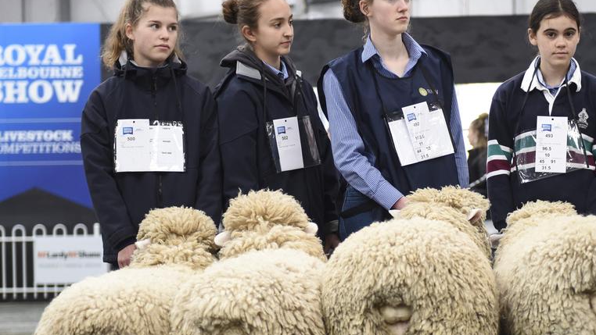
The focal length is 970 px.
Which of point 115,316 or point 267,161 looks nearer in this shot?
point 115,316

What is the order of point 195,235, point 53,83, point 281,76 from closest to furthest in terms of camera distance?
1. point 195,235
2. point 281,76
3. point 53,83

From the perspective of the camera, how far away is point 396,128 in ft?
12.0

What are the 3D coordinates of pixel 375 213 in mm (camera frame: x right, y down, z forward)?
(291, 174, 3656)

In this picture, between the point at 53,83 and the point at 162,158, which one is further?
the point at 53,83

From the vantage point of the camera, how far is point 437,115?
369 cm

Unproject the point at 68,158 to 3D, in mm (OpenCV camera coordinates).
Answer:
(-3104, -122, 13482)

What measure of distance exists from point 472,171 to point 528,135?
231 inches

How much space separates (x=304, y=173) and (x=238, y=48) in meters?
0.61

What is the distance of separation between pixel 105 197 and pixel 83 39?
10.2 metres

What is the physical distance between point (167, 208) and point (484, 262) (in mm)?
1101

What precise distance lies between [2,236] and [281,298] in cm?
1104

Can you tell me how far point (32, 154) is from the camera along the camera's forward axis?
13443 millimetres

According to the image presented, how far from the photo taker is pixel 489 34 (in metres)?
13.5

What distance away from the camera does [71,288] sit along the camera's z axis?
113 inches

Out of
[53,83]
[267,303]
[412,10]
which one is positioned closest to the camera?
[267,303]

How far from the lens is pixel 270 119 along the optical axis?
377 centimetres

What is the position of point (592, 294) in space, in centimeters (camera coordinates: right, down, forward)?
(84, 36, 269)

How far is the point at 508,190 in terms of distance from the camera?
12.3ft

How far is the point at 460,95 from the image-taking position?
13965mm

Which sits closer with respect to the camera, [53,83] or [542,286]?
[542,286]

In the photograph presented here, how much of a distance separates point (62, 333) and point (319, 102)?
5.03 ft

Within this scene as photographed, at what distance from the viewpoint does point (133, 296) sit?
2785mm
